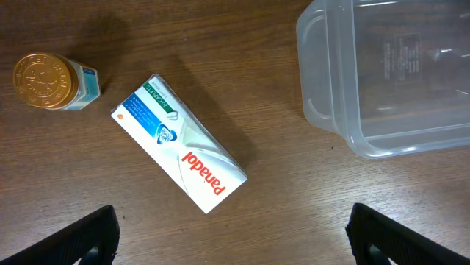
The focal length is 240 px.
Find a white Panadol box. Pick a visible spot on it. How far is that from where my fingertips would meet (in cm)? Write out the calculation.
Where the fingertips would meet: pixel (233, 217), depth ≈ 9.5 cm
White Panadol box: pixel (180, 150), depth ≈ 20.4 cm
Forward = object depth − fingertip depth = 20.4 − 9.5 = 10.9 cm
Right of the fingertips ≈ -4.6 cm
Down from the fingertips ≈ -1.9 cm
Total distance = √(forward² + right² + down²) = √(10.9² + (-4.6)² + (-1.9)²) = 12.0 cm
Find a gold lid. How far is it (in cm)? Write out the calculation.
Pixel: (48, 81)
Edge pixels: (43, 107), (47, 54)
Apparent size = √((47 − 43)² + (107 − 54)²) = 53 px
Real size ≈ 3.7 cm
Distance from the camera = focal length × real size ÷ apparent size = 240 × 3.7 ÷ 53 = 16.8 cm
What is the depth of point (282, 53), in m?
0.232
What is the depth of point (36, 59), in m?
0.162
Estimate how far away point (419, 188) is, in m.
0.268
